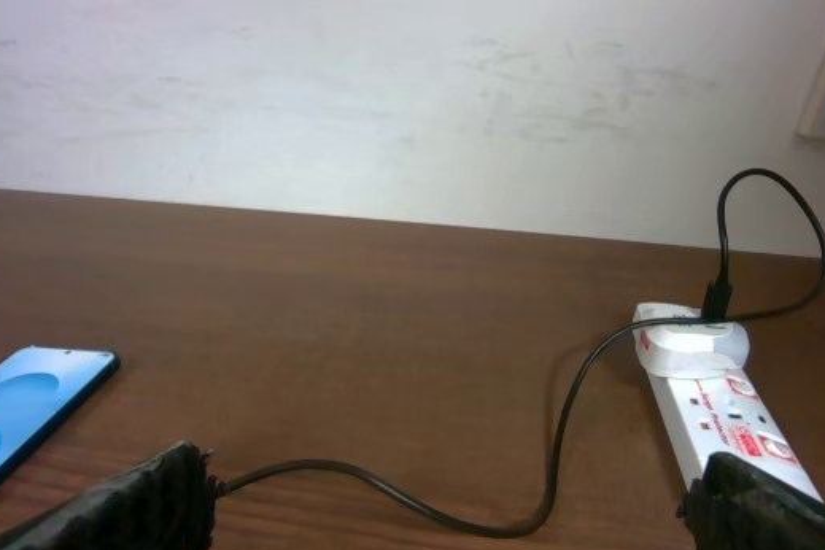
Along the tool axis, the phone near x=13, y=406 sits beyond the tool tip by 183 mm.
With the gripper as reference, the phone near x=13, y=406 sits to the left.
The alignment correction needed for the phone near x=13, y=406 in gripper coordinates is 276 mm left and 129 mm down.
